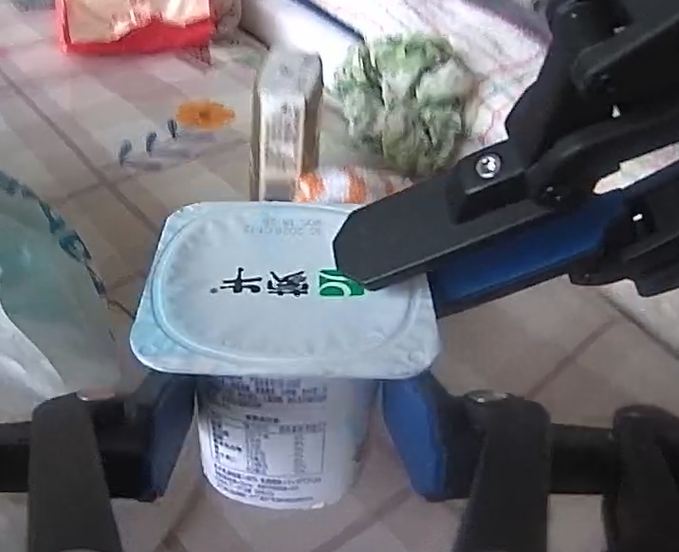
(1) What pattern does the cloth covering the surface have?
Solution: It has a checked pattern of crossing bands, with a printed orange flower.
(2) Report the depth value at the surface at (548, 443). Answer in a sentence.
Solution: The surface at (548, 443) sits 9.1 cm from the camera.
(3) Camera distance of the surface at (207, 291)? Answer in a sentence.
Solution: The surface at (207, 291) lies at roughly 13.4 cm from the camera.
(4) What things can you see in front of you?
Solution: I can see a white cup with a foil lid, black and blue gripper parts, a crumpled green and white bundle, a narrow upright box, an orange and white item, a red package, and a pale plastic bag on a patterned cloth.
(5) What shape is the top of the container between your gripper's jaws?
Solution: It is roughly square with rounded corners.
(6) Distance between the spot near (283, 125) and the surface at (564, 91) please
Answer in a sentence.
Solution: The spot near (283, 125) and the surface at (564, 91) are 19.3 cm apart.
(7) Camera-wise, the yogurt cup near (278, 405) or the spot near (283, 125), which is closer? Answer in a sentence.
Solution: The yogurt cup near (278, 405) and the spot near (283, 125) differ in depth, and the closer of them is the yogurt cup.
